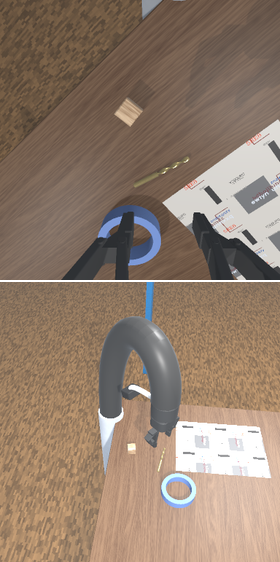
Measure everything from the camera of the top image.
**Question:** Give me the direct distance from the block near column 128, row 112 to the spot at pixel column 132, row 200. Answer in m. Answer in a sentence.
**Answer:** They're about 0.148 m apart.

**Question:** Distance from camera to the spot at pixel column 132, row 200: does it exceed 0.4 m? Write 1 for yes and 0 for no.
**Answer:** 0

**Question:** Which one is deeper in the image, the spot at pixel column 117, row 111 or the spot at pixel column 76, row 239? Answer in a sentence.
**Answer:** It's the spot at pixel column 76, row 239.

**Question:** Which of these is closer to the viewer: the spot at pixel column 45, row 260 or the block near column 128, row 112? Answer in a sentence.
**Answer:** It looks like the block near column 128, row 112 is nearer.

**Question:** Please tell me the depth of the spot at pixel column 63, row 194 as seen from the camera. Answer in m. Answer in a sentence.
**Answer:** Its depth is about 0.259 m.

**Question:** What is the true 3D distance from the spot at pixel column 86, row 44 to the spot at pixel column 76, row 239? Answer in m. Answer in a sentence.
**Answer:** I get 1.024 m.

